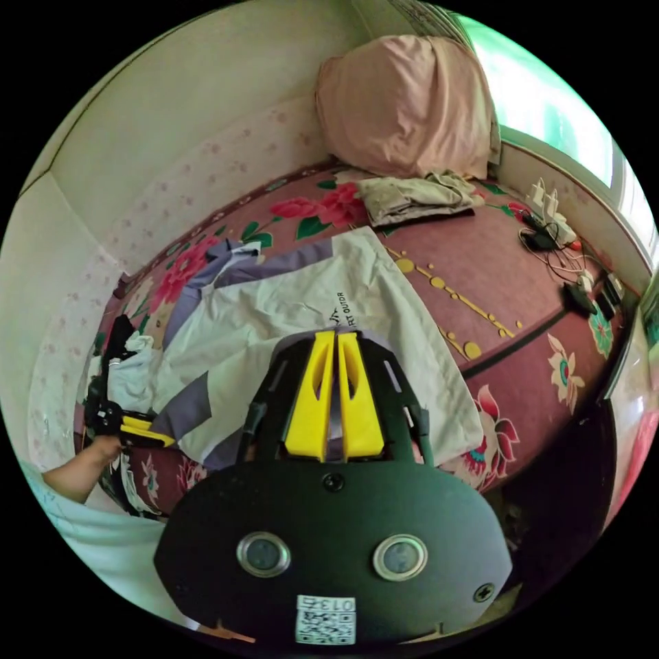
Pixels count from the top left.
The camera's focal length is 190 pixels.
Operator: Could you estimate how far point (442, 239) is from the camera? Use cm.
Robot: ~43.9 cm.
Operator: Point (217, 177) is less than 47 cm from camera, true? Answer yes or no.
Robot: No.
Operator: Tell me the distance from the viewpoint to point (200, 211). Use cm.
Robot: ~118.6 cm.
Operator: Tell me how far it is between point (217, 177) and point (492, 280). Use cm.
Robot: ~177.7 cm.
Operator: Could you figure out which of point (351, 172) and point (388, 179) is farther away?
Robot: Point (351, 172).
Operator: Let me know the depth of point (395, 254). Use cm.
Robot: ~45.2 cm.
